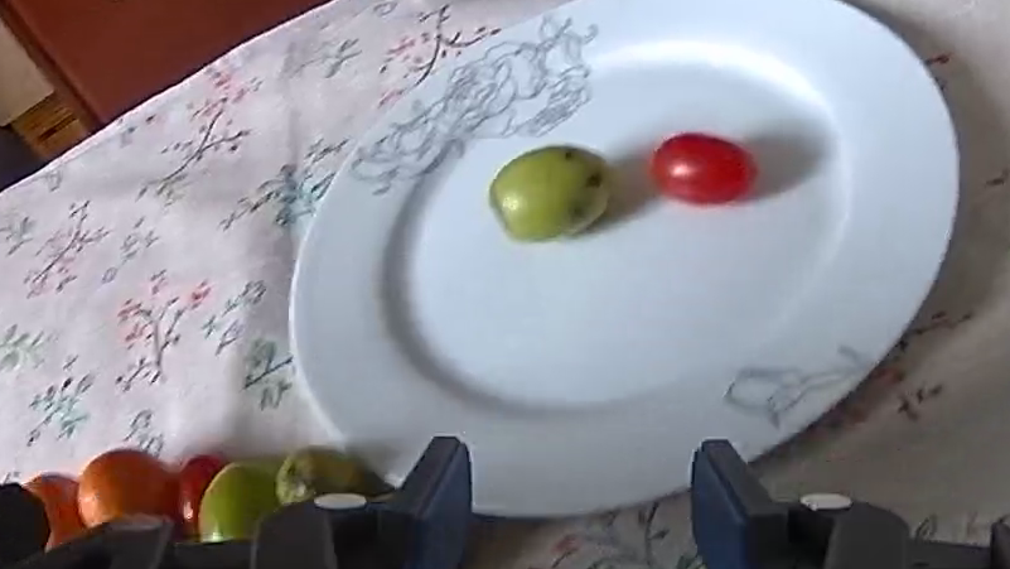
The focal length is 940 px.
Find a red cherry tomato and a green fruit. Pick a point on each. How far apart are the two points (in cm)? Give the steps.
Red cherry tomato: pixel (701, 169), depth ≈ 25.9 cm
Green fruit: pixel (555, 192), depth ≈ 26.9 cm
Gap in the image plane ≈ 4.1 cm
Depth gap = 26.9 - 25.9 = 1.0 cm
Distance = √(gap in the image plane² + depth gap²) = √(4.1² + 1.0²) = 4.2 cm
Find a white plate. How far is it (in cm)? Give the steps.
Location: (583, 362)
Edge pixels: (308, 388), (942, 102)
Size in pixels = √((942 - 308)² + (388 - 102)²) = 696 px
Real size ≈ 19.9 cm
Distance = focal length × real size / size in pixels = 940 × 19.9 / 696 = 26.9 cm
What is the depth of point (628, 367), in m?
0.24
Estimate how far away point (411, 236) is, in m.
0.31
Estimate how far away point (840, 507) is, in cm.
9.5
